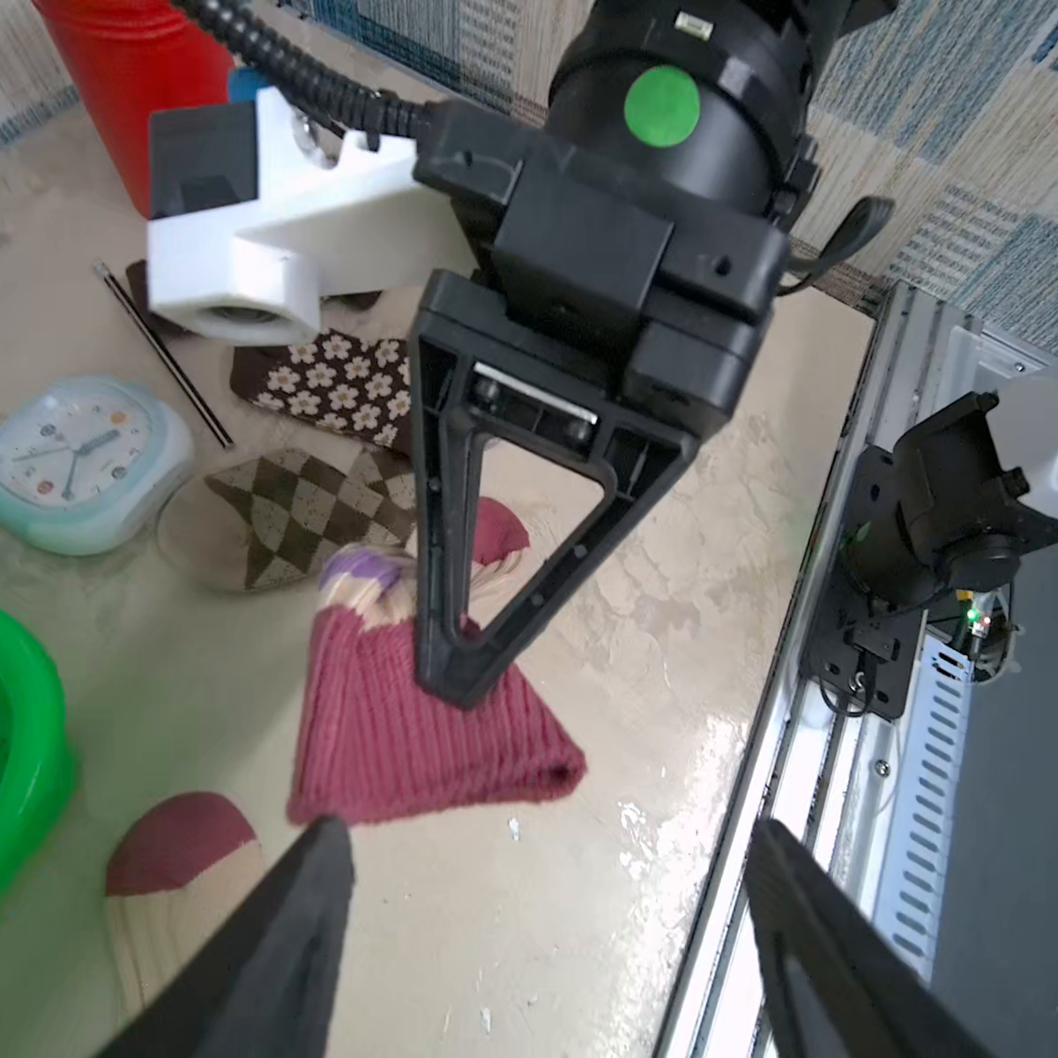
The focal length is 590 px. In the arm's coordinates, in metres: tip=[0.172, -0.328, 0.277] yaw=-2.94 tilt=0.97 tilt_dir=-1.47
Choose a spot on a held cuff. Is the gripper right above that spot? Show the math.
Held cuff: at (424, 744)
Where the gripper would land: (497, 855)
Error right in the image ≈ -0.027 m
Error up in the image ≈ 0.019 m
Image right, in the arm's axes = (cos(yaw), sin(yaw)) = (cos(-2.94), sin(-2.94)) = (-0.980, -0.200)
Image up, in the arm's axes = (-sin(yaw), cos(yaw)) = (0.200, -0.980)
Move = error right × image right + error up × image up = -0.027 × (-0.980, -0.200) + 0.019 × (0.200, -0.980) = (0.030, -0.013) m
Goal = tip + move = (0.172, -0.328) + (0.030, -0.013) = (0.202, -0.341) m
Length of the move = √(0.030² + (-0.013)²) = 0.033 m
Lined up (within 0.02 m)? 0.033 ≥ 0.02, so no
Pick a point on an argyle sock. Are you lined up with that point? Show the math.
Argyle sock: at (296, 514)
Where the gripper would land: (497, 855)
Error right in the image ≈ -0.133 m
Error up in the image ≈ 0.174 m
Image right, in the arm's axes = (cos(yaw), sin(yaw)) = (cos(-2.94), sin(-2.94)) = (-0.980, -0.200)
Image up, in the arm's axes = (-sin(yaw), cos(yaw)) = (0.200, -0.980)
Move = error right × image right + error up × image up = -0.133 × (-0.980, -0.200) + 0.174 × (0.200, -0.980) = (0.165, -0.144) m
Goal = tip + move = (0.172, -0.328) + (0.165, -0.144) = (0.337, -0.472) m
Length of the move = √(0.165² + (-0.144)²) = 0.219 m
Lined up (within 0.02 m)? 0.219 ≥ 0.02, so no
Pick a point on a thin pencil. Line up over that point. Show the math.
Thin pencil: at (163, 353)
Where the gripper would land: (497, 855)
Error right in the image ≈ -0.245 m
Error up in the image ≈ 0.287 m
Image right, in the arm's axes = (cos(yaw), sin(yaw)) = (cos(-2.94), sin(-2.94)) = (-0.980, -0.200)
Image up, in the arm's axes = (-sin(yaw), cos(yaw)) = (0.200, -0.980)
Move = error right × image right + error up × image up = -0.245 × (-0.980, -0.200) + 0.287 × (0.200, -0.980) = (0.297, -0.232) m
Goal = tip + move = (0.172, -0.328) + (0.297, -0.232) = (0.469, -0.560) m
Length of the move = √(0.297² + (-0.232)²) = 0.377 m
Already lined up (within 0.02 m)? 0.377 ≥ 0.02, so no
